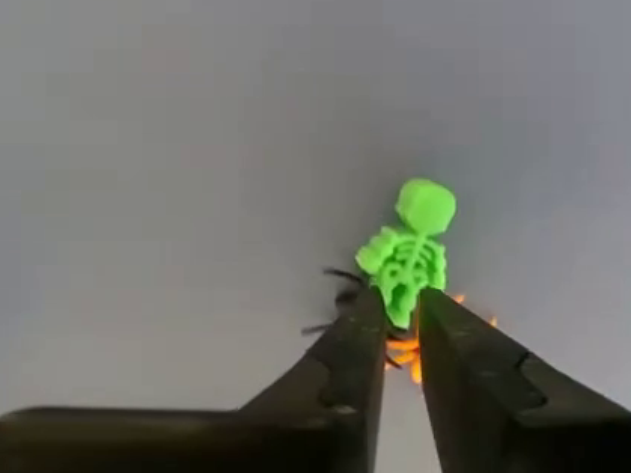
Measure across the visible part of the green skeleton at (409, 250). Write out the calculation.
Actual span ≈ 2.0 cm
Opposite edges: (379, 229), (446, 275)
Span in the image = √((446 − 379)² + (275 − 229)²) = 81 px
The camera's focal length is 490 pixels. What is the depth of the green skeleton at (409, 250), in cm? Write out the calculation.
Depth = focal length × actual span / span in the image = 490 × 2.0 / 81 = 12.1 cm
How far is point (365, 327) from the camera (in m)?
0.08
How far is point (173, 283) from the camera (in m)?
0.13
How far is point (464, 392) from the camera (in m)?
0.07
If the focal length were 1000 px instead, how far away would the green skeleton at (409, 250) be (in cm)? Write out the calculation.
Depth = focal length × actual span / span in the image = 1000 × 2.0 / 81 = 24.7 cm
